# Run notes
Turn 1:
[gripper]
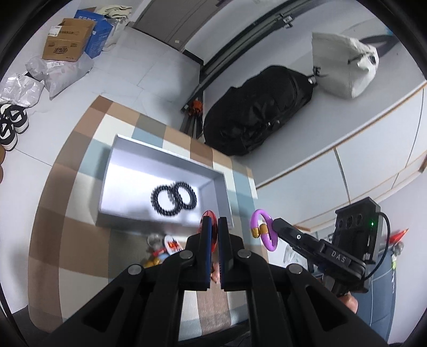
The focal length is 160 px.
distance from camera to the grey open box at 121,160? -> Roughly 0.20 m.
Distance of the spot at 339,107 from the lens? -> About 0.38 m from the camera.
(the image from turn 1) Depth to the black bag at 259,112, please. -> Close to 0.48 m.
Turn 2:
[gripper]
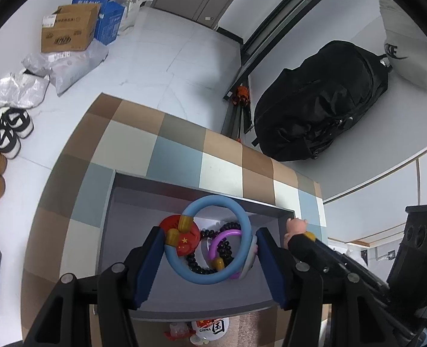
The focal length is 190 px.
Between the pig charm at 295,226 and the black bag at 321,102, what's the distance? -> Around 0.36 m, point to point.
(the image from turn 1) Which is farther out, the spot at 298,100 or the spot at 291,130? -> Looks like the spot at 291,130.
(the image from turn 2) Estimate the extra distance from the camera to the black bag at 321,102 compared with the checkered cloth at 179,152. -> It's 0.14 m farther away.
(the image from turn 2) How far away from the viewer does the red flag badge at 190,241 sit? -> Around 0.16 m.
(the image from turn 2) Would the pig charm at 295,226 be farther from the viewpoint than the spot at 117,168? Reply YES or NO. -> NO
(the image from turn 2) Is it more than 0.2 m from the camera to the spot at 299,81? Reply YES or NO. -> YES
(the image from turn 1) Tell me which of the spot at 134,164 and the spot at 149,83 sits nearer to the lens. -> The spot at 134,164 is nearer the lens.
